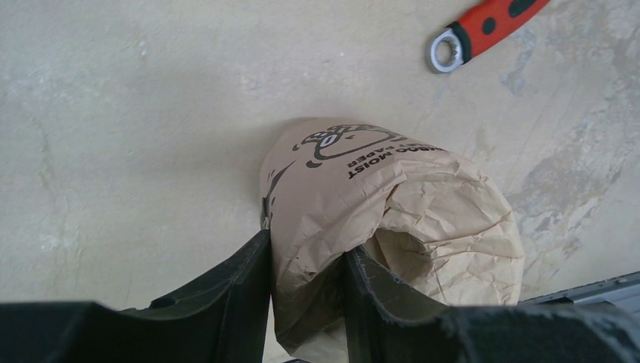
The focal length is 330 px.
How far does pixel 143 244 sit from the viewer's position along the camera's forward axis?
228 mm

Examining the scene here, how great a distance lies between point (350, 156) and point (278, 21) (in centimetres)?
14.3

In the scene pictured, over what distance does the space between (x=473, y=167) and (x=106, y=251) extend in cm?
23.5

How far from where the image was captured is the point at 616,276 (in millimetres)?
435

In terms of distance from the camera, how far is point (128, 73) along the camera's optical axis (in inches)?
7.85

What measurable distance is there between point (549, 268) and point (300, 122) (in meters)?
0.353

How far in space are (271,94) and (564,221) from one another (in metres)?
0.361

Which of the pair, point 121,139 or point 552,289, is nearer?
point 121,139

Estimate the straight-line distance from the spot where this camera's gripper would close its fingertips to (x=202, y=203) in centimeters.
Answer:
11.8

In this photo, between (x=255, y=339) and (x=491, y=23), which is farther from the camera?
(x=491, y=23)

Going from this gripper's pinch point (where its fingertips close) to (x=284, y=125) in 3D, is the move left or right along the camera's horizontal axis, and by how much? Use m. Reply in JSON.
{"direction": "left", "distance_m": 0.022}

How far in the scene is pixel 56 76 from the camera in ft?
0.618

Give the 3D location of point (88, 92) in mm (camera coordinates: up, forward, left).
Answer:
(55, 195, 143)

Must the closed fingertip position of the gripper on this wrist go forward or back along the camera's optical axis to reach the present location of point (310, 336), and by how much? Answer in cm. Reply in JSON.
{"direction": "back", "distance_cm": 3.0}

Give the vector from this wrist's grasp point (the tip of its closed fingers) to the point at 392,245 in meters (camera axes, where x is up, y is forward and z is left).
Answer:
(-0.005, 0.007, -0.040)

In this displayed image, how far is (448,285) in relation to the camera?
132 mm

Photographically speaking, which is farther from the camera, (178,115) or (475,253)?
(178,115)

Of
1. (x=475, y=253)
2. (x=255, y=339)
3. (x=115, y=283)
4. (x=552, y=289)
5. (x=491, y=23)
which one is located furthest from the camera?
(x=552, y=289)

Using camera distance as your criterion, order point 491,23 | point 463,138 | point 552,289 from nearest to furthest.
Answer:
1. point 491,23
2. point 463,138
3. point 552,289

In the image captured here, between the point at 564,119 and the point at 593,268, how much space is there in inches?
8.55

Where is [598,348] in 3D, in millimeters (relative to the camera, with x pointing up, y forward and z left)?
(-16, 31, -26)

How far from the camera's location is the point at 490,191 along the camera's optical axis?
0.394 ft

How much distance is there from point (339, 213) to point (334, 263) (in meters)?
0.019

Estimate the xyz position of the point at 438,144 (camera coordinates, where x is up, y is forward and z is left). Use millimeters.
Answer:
(34, 287, -101)

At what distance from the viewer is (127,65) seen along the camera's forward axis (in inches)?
7.80

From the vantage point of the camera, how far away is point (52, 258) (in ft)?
0.694

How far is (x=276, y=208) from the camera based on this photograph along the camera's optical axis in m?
0.129
